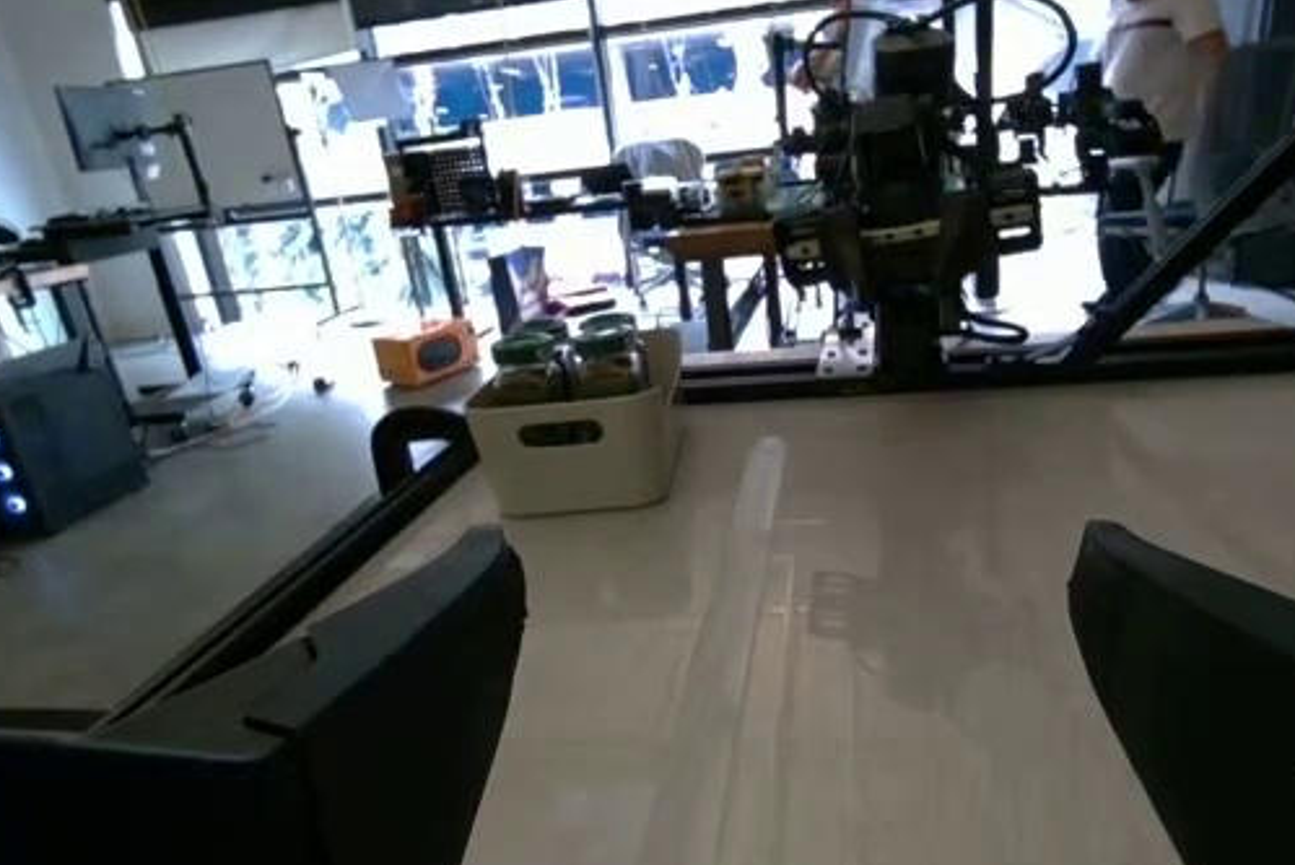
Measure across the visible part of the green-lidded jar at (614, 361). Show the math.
Physical size ~ 5.2 cm
Opposite edges: (576, 366), (641, 359)
Size in the image = sqrt((641 - 576)**2 + (366 - 359)**2) = 65 px
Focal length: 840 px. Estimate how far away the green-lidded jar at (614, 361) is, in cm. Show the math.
Depth = focal length * physical size / size in the image = 840 * 5.2 / 65 = 67.2 cm
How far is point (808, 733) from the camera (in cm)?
37.8
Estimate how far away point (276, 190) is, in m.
3.43
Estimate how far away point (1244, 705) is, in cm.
7.5
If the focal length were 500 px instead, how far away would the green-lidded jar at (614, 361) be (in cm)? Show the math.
Depth = focal length * physical size / size in the image = 500 * 5.2 / 65 = 40.0 cm
